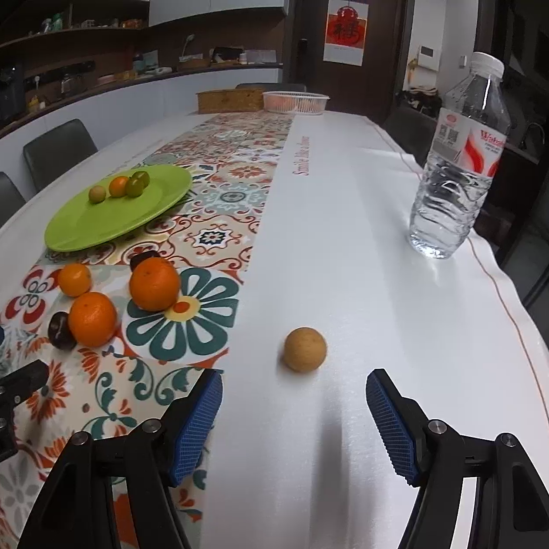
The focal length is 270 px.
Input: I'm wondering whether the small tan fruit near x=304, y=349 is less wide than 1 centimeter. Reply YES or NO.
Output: NO
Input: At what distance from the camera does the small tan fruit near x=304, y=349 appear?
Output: 15.0 centimeters
